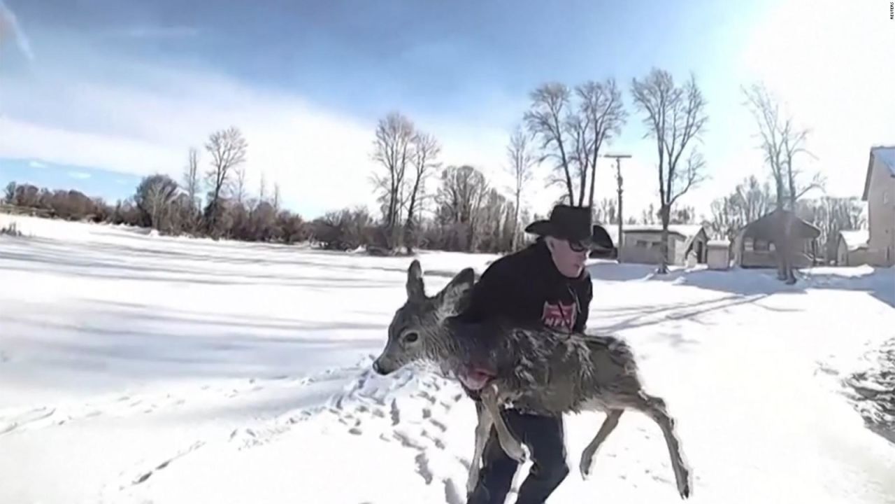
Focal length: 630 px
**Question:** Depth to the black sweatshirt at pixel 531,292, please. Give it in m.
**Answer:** 2.485 m

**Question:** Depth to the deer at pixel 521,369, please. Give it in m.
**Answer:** 2.321 m

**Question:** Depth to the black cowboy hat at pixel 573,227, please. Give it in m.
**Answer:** 2.473 m

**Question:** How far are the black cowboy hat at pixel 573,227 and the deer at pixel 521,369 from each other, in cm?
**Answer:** 59.1 cm

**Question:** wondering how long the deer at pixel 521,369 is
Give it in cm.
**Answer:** 114.4 cm

